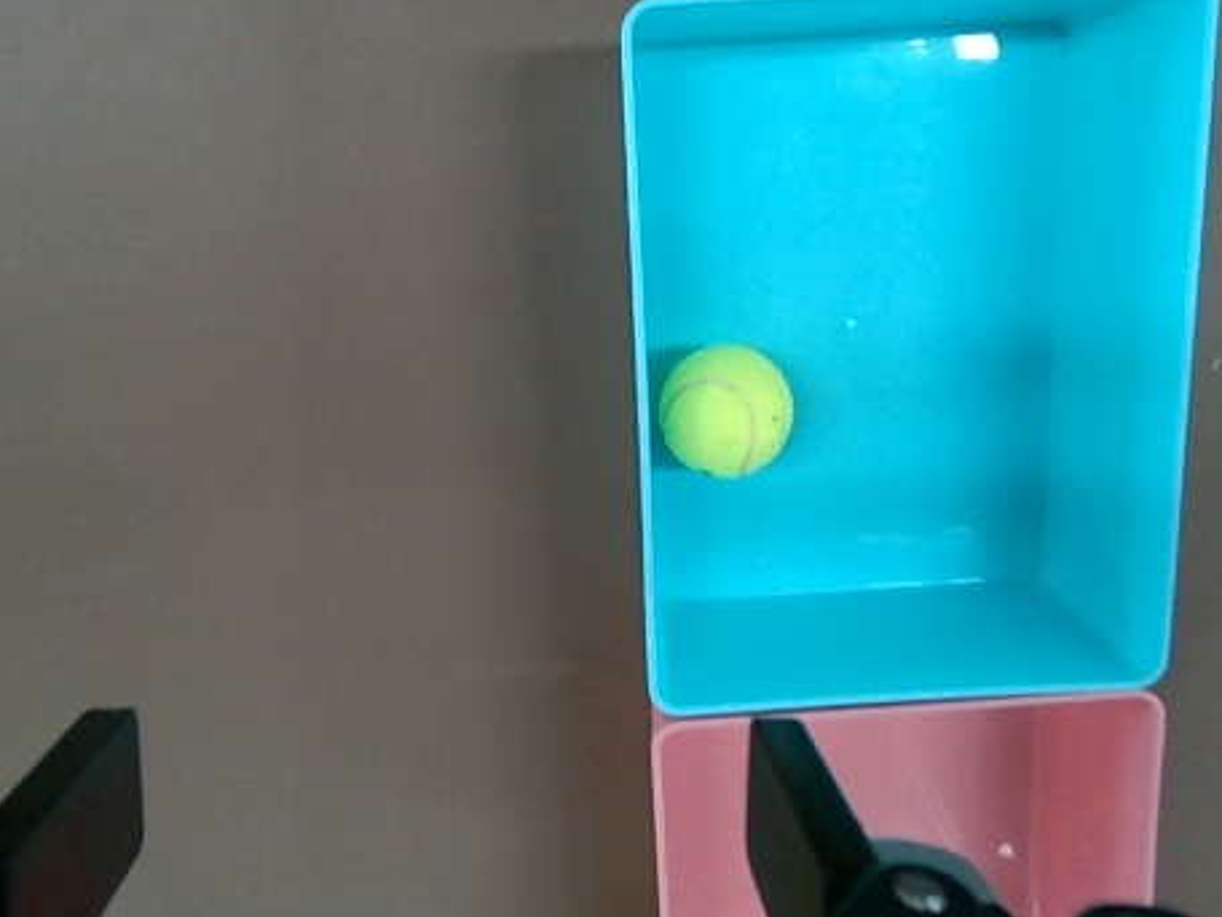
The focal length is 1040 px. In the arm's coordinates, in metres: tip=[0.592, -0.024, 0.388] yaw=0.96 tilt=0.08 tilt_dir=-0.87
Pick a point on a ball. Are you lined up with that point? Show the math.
Ball: at (724, 400)
Where the gripper would land: (506, 342)
Offset right in the picture ≈ 0.101 m
Offset up in the picture ≈ -0.019 m
Picture right, in the arm's axes = (cos(yaw), sin(yaw)) = (cos(0.96), sin(0.96)) = (0.574, 0.819)
Picture up, in the arm's axes = (-sin(yaw), cos(yaw)) = (-0.819, 0.574)
Move = offset right × picture right + offset up × picture up = 0.101 × (0.574, 0.819) + (-0.019) × (-0.819, 0.574) = (0.074, 0.072) m
Goal = tip + move = (0.592, -0.024) + (0.074, 0.072) = (0.666, 0.048) m
Distance to move = √(0.074² + 0.072²) = 0.103 m
Lined up (within 0.02 m)? 0.103 ≥ 0.02, so no
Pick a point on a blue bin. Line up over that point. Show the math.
Blue bin: at (923, 191)
Where the gripper would land: (506, 342)
Offset right in the picture ≈ 0.209 m
Offset up in the picture ≈ 0.074 m
Picture right, in the arm's axes = (cos(yaw), sin(yaw)) = (cos(0.96), sin(0.96)) = (0.574, 0.819)
Picture up, in the arm's axes = (-sin(yaw), cos(yaw)) = (-0.819, 0.574)
Move = offset right × picture right + offset up × picture up = 0.209 × (0.574, 0.819) + 0.074 × (-0.819, 0.574) = (0.059, 0.214) m
Goal = tip + move = (0.592, -0.024) + (0.059, 0.214) = (0.651, 0.190) m
Distance to move = √(0.059² + 0.214²) = 0.222 m
Lined up before moving (within 0.02 m)? 0.222 ≥ 0.02, so no
